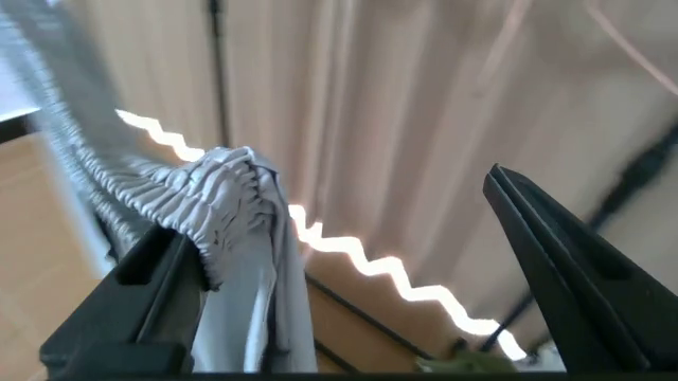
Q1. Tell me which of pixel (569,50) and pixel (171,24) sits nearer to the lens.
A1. Pixel (569,50).

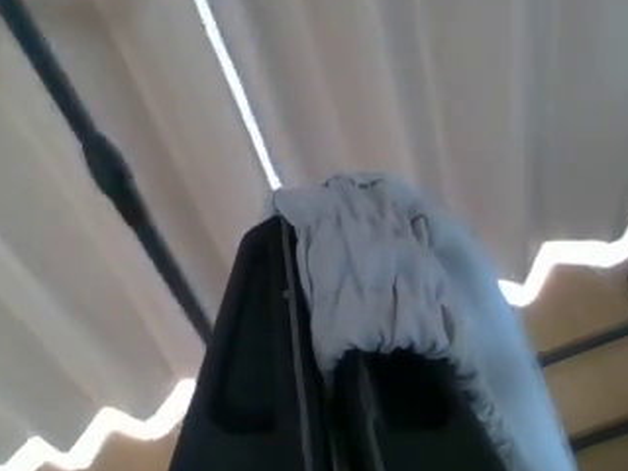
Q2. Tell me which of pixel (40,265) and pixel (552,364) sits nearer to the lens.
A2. Pixel (40,265).

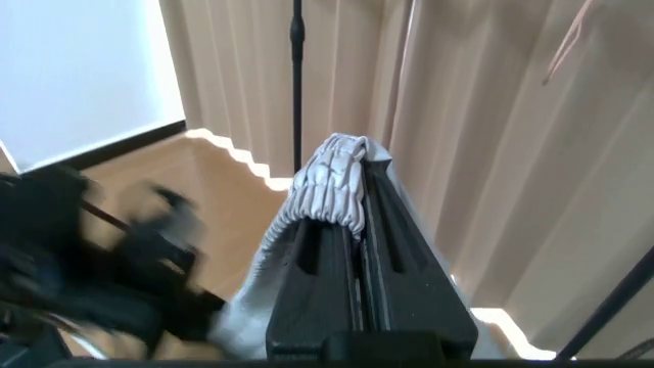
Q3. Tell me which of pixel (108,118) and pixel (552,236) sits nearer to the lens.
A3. Pixel (552,236).

